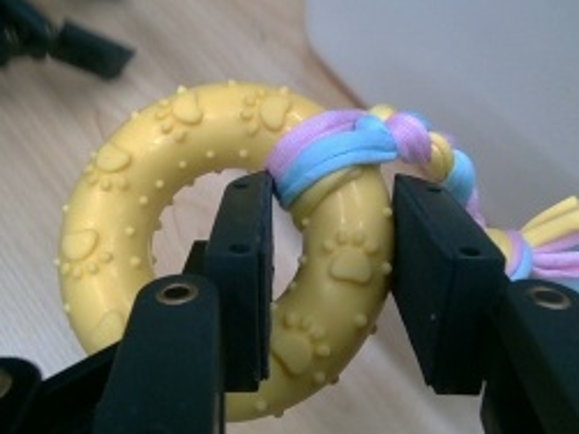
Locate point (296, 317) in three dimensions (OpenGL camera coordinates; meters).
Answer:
(0.001, -0.018, -0.093)

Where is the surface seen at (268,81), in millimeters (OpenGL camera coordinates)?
(-12, 78, -288)

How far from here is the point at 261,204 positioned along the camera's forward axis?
0.284 feet

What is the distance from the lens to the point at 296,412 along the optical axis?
20.5 cm

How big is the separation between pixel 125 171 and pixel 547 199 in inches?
6.19

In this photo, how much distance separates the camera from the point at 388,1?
0.656 feet

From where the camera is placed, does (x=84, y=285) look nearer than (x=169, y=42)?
Yes

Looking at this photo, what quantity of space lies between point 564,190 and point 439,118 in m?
0.061

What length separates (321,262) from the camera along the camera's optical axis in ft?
0.308

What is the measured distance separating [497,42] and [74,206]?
0.465ft

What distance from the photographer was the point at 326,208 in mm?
95

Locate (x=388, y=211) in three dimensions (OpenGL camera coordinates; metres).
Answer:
(0.019, 0.001, -0.097)

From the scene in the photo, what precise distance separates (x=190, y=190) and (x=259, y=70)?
8.8cm

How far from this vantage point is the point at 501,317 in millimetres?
70

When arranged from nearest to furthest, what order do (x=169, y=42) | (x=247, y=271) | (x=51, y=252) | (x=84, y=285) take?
(x=247, y=271) < (x=84, y=285) < (x=51, y=252) < (x=169, y=42)

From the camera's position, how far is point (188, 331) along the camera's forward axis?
0.204 ft

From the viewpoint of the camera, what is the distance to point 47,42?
0.240 m

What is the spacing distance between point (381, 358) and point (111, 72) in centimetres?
20.7

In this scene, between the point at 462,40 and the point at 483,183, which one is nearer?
the point at 462,40

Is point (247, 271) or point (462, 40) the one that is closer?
point (247, 271)

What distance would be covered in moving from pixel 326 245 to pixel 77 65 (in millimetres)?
227

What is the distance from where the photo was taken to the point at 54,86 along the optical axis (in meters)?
0.284

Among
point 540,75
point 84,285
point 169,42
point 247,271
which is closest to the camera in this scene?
point 247,271
